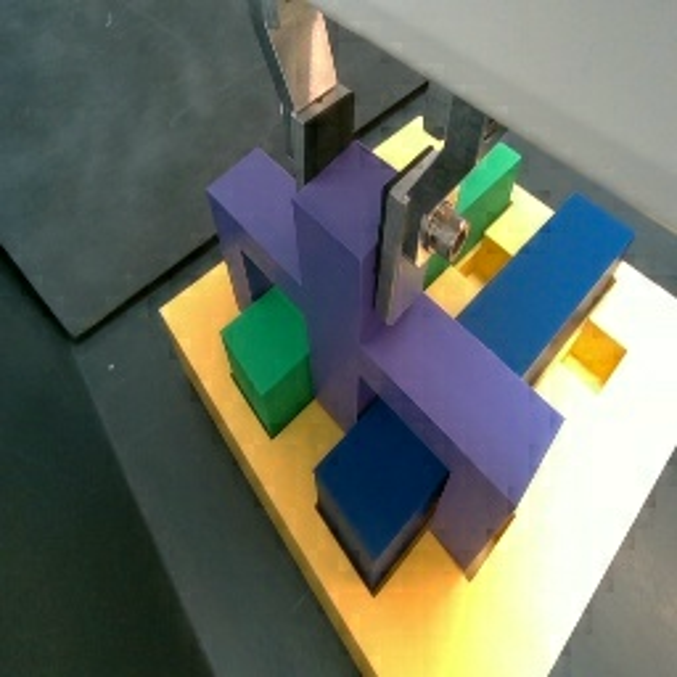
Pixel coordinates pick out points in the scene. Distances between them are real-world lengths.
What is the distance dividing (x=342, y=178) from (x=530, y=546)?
14.1cm

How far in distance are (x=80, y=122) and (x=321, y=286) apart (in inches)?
10.06

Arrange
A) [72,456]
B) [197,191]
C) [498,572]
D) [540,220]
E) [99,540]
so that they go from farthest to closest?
[197,191] > [540,220] > [72,456] > [99,540] > [498,572]

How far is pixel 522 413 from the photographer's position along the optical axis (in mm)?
134

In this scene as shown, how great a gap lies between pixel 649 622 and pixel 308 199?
0.763ft

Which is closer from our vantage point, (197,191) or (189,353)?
(189,353)

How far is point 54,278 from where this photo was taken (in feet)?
0.966

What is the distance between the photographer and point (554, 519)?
0.182 m

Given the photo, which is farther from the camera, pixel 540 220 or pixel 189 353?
pixel 540 220

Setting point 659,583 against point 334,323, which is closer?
point 334,323

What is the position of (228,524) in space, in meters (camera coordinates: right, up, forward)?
(-0.059, -0.080, 0.239)

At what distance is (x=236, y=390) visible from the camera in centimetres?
22.1

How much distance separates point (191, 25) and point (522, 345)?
1.015 ft

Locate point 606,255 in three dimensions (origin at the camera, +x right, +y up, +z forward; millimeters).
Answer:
(146, 34, 217)

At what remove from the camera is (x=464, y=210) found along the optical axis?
237 mm

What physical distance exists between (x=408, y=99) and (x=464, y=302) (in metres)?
0.276

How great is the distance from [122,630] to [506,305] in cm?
20.7

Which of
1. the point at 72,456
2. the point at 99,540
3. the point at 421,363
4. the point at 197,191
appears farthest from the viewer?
the point at 197,191

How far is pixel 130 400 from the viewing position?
0.283 metres

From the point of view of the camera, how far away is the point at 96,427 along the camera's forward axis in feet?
0.869

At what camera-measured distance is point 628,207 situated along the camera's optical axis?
1.160 ft

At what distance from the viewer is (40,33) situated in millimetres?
285

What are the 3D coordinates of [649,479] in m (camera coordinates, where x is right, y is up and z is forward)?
(0.146, -0.048, 0.188)
